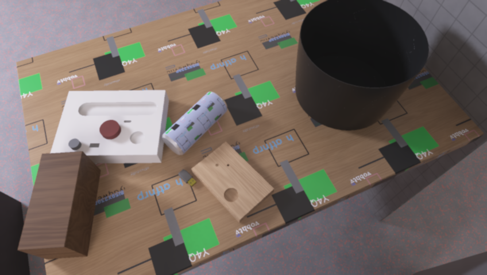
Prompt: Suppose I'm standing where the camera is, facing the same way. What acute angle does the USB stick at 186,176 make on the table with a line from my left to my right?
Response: 43°

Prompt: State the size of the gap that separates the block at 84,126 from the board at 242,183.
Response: 6 cm

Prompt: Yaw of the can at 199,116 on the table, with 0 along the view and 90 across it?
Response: 40°

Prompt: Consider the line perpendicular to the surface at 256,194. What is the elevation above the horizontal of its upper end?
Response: 90°

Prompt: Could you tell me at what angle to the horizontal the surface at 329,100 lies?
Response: 86°

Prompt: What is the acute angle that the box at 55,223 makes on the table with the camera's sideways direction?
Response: 86°

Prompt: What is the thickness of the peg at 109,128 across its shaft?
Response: 4 cm

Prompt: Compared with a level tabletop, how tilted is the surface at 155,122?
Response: 0°

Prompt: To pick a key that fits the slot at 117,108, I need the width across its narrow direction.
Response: 3 cm

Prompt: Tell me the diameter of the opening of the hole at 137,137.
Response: 3 cm

